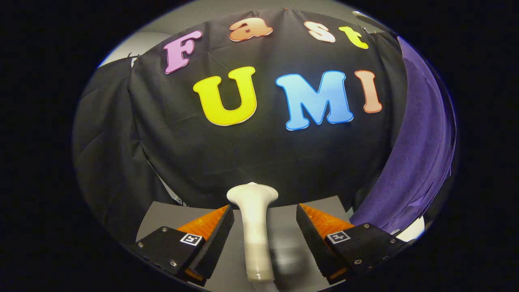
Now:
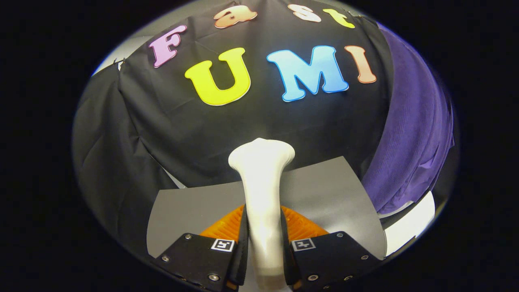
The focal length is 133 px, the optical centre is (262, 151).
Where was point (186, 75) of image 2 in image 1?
[194, 88]
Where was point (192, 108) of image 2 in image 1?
[196, 124]
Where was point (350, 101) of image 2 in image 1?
[352, 132]
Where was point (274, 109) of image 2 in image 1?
[277, 136]
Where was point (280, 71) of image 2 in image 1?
[287, 97]
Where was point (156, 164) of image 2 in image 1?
[153, 171]
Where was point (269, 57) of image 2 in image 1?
[278, 81]
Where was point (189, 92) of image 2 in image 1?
[196, 106]
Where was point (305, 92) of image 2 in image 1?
[309, 122]
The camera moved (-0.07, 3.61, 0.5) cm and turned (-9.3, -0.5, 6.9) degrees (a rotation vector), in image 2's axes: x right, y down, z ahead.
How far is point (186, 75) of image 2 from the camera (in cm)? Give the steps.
Same point in image 1: (194, 88)
Lens distortion: too large to triangulate
Depth ≈ 44.8 cm
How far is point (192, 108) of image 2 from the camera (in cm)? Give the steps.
Same point in image 1: (196, 124)
Lens distortion: too large to triangulate
Depth ≈ 55.1 cm
